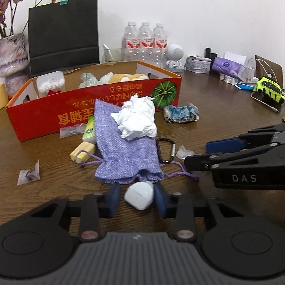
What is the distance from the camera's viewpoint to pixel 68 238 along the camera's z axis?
0.052 meters

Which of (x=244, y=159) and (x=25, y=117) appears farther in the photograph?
(x=25, y=117)

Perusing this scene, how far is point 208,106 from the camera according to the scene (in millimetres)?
378

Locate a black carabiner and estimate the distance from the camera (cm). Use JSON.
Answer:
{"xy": [166, 150], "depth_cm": 23.1}

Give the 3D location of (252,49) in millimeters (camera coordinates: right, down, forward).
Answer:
(802, -676, 838)

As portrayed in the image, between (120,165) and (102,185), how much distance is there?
3.4 centimetres

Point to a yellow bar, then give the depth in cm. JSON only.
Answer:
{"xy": [83, 151], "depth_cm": 20.5}

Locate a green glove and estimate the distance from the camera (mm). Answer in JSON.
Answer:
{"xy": [269, 89], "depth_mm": 449}

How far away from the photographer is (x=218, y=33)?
0.708 metres

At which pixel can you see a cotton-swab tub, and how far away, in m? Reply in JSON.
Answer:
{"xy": [50, 84], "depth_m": 0.299}

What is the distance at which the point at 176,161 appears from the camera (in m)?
0.214

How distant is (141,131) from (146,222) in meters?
0.107

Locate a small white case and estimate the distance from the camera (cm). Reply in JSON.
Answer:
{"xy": [140, 195], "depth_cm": 14.6}

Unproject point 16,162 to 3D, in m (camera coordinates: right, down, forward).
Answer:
(-0.195, 0.029, 0.199)

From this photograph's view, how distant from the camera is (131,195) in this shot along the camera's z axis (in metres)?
0.150

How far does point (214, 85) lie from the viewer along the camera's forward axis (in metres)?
0.557

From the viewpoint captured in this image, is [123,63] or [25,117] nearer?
[25,117]

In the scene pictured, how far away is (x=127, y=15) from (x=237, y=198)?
0.740 meters

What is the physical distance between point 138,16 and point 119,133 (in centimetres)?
64.3

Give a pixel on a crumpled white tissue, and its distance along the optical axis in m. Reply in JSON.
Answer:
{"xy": [136, 117], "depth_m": 0.213}

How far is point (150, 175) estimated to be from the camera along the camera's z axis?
0.174 meters

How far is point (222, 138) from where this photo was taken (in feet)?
0.870

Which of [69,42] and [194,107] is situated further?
[69,42]
